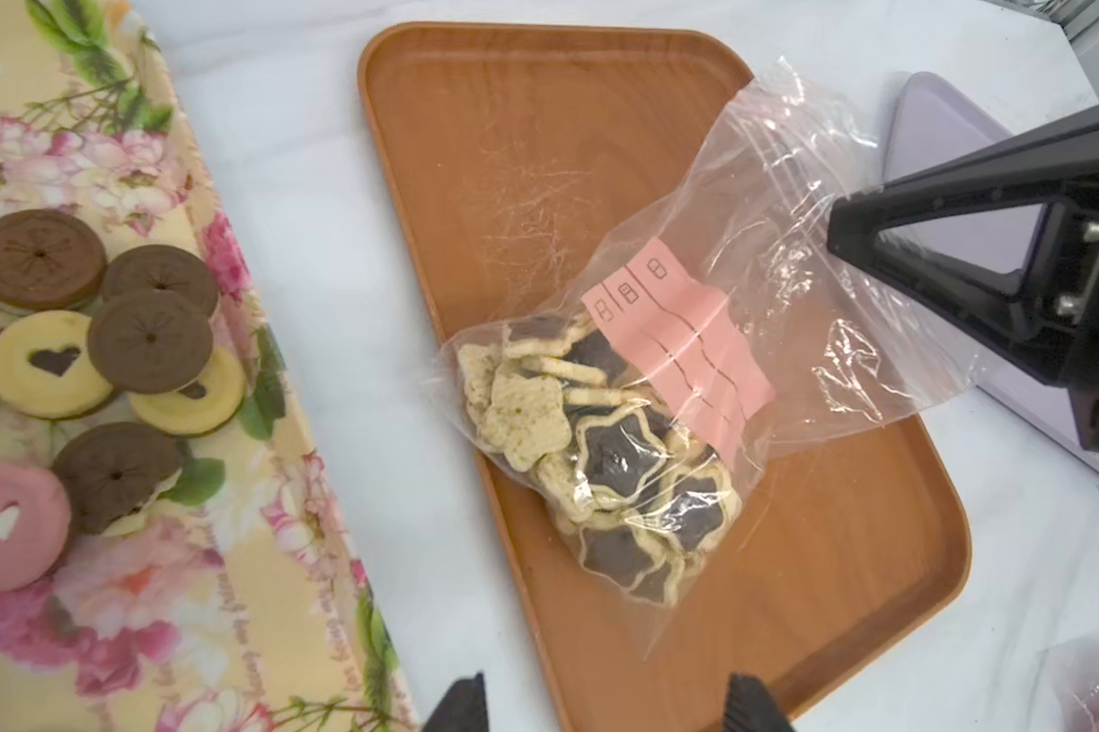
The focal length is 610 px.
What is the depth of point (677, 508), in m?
0.192
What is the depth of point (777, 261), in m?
0.198
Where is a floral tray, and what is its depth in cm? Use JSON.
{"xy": [196, 653], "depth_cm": 17.2}
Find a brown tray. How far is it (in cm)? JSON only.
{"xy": [538, 129], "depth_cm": 28.5}
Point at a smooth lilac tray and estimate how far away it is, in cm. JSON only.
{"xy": [945, 126], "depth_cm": 43.3}
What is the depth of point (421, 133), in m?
0.258
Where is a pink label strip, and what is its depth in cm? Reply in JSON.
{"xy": [663, 321], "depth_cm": 19.4}
